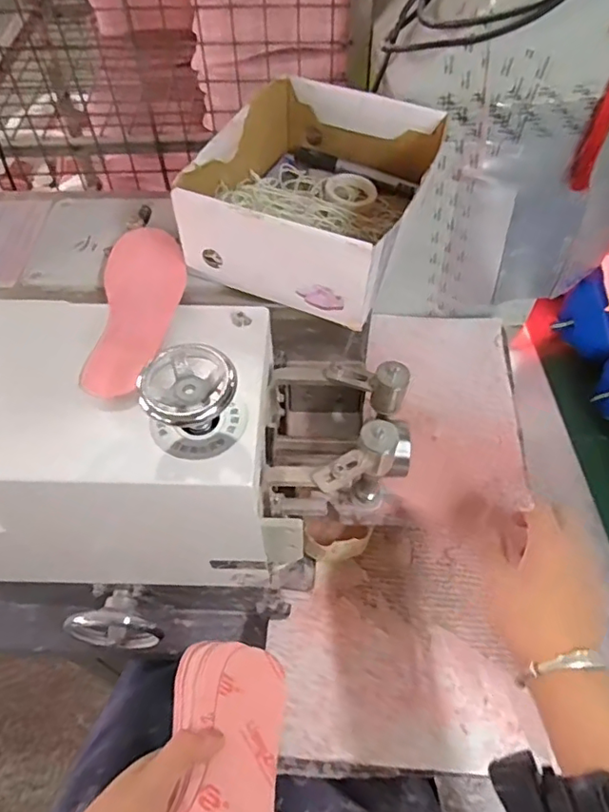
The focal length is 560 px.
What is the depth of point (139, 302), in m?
0.48
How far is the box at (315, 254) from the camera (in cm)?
51.7
